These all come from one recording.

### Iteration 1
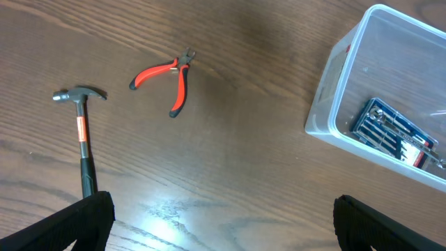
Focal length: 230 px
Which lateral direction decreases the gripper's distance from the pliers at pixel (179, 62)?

left

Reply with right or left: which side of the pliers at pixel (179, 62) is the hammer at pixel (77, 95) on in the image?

left


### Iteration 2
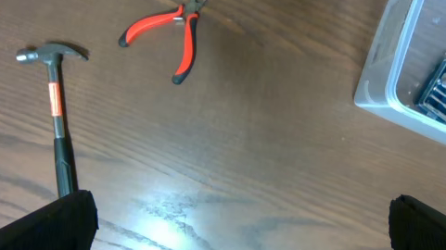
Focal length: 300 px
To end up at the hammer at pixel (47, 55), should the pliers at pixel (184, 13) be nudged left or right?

left

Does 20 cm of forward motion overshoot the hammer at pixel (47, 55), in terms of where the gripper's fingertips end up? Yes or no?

no

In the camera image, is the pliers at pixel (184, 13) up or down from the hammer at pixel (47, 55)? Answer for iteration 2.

up

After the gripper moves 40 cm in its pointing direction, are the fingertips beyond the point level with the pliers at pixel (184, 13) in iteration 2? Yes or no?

yes

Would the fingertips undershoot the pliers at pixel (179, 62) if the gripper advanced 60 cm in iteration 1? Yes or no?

no

